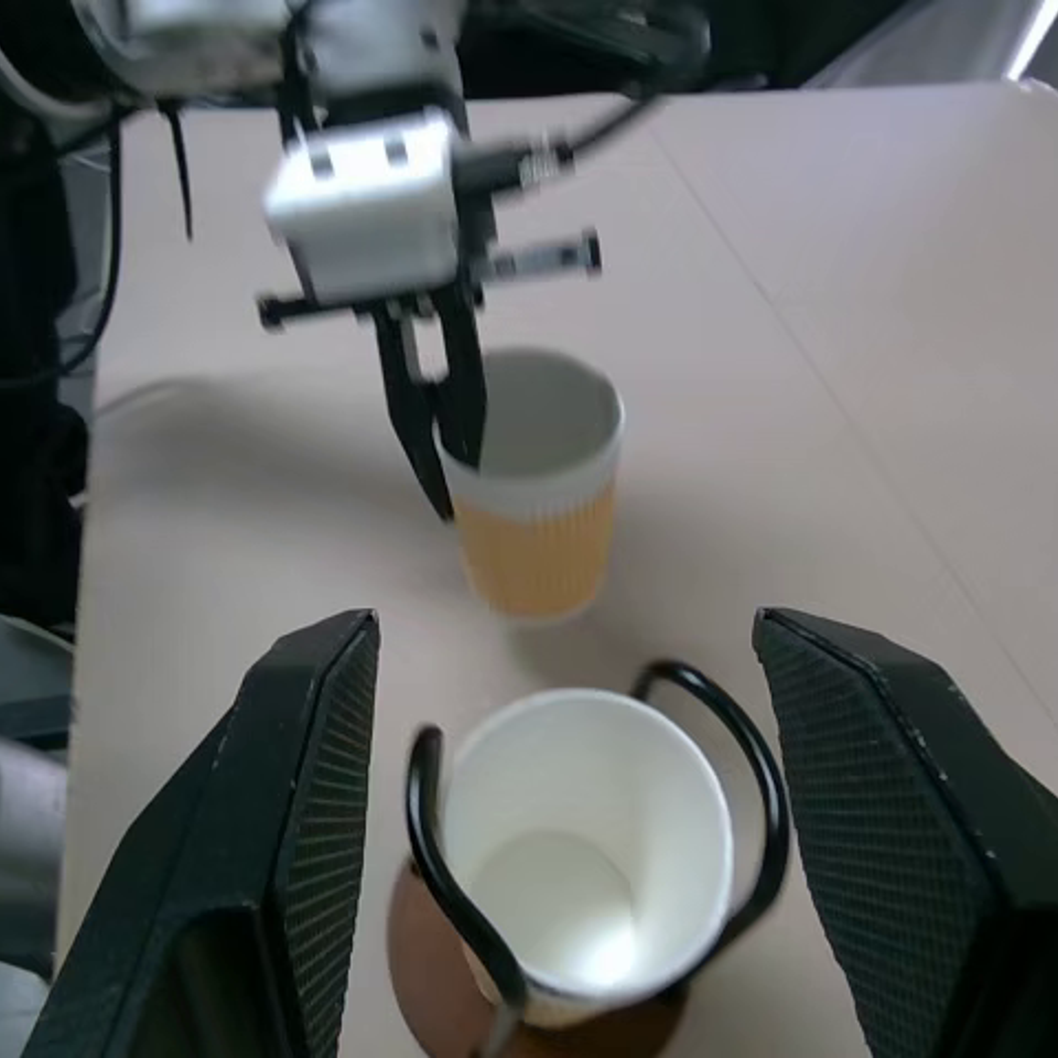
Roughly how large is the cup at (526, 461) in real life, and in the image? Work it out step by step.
True size ≈ 10.4 cm
Opposite edges: (510, 616), (539, 351)
Apparent size = √((539 − 510)² + (616 − 351)²) = 267 px
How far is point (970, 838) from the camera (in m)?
0.062
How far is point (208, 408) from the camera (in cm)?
45.2
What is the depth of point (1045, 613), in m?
0.403
